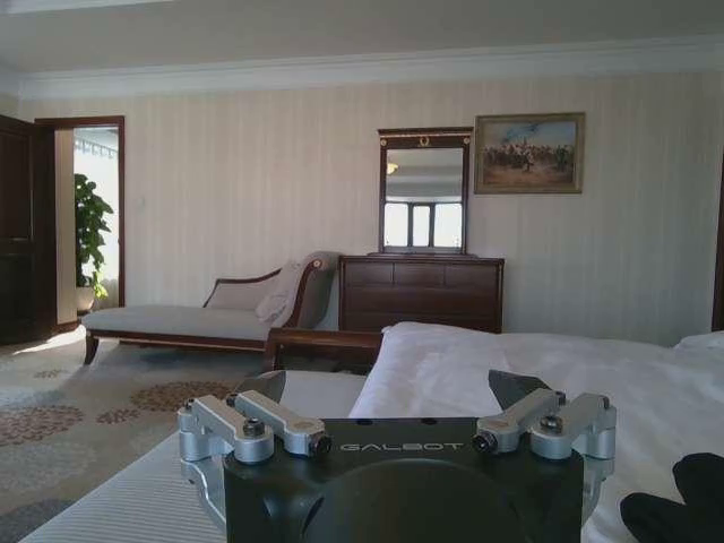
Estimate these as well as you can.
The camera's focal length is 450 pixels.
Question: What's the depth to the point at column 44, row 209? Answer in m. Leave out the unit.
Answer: 3.98

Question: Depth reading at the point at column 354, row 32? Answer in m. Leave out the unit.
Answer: 3.11

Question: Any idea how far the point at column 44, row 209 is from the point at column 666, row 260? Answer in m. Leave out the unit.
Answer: 5.14

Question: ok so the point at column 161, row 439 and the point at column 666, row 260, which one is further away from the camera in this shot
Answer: point at column 666, row 260

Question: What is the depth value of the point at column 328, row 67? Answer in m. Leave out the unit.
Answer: 3.55

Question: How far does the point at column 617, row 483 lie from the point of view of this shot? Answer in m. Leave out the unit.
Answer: 0.52

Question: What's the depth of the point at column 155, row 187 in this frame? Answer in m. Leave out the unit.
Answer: 3.83

